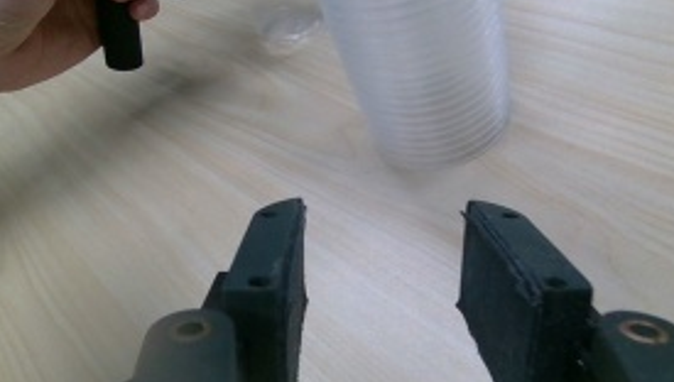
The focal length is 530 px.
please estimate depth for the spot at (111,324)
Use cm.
About 24.8 cm

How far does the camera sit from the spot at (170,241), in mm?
About 272 mm

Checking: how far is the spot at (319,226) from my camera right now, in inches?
About 9.7 in

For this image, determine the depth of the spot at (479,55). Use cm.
About 21.3 cm

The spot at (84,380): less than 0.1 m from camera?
Nope

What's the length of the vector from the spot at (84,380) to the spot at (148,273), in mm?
About 56 mm

